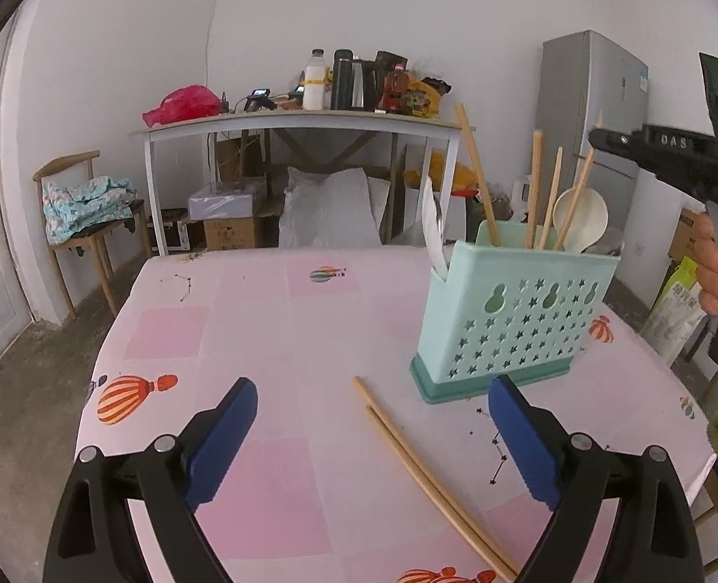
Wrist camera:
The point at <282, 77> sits 1.769m from the camera.
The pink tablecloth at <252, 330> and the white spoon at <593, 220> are 0.367m apart.
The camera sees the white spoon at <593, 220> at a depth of 0.226m.
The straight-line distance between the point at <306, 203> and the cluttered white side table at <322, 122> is 0.550m.
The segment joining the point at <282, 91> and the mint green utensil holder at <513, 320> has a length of 2.271m.
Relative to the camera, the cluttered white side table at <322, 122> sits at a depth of 0.827m.
